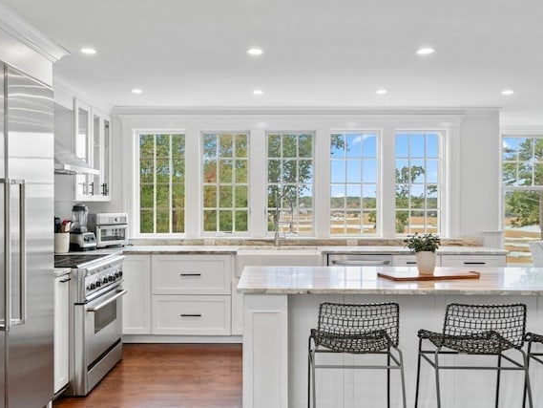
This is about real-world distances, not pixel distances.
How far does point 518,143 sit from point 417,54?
13.9ft

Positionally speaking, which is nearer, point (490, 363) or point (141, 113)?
point (490, 363)

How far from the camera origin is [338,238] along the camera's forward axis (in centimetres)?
562

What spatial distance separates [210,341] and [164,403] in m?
1.56

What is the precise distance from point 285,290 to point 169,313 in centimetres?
247

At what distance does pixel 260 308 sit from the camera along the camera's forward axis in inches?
112

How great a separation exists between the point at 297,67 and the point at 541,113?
145 inches

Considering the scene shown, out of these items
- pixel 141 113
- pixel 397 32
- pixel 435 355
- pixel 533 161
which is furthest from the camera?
pixel 533 161

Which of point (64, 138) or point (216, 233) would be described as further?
point (216, 233)

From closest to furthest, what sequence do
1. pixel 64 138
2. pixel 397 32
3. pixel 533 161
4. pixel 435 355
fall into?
1. pixel 435 355
2. pixel 397 32
3. pixel 64 138
4. pixel 533 161

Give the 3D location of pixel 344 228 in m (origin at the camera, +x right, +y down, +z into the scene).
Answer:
(0.84, 0.29, 5.69)

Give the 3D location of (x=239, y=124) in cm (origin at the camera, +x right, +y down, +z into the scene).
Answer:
(-37, -90, 556)

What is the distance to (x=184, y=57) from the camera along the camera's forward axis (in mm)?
3646

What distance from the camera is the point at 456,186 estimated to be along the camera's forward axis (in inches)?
220

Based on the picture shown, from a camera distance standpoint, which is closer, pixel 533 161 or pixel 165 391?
pixel 165 391

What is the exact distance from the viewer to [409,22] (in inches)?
116

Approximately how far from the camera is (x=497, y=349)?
256 cm

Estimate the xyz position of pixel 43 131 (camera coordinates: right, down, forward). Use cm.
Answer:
(-141, -45, 301)

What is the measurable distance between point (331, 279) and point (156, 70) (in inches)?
87.5

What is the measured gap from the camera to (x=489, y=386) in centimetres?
304

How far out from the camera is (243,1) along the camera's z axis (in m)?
2.63

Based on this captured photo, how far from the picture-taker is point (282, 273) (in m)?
3.29

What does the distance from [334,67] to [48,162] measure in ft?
7.36
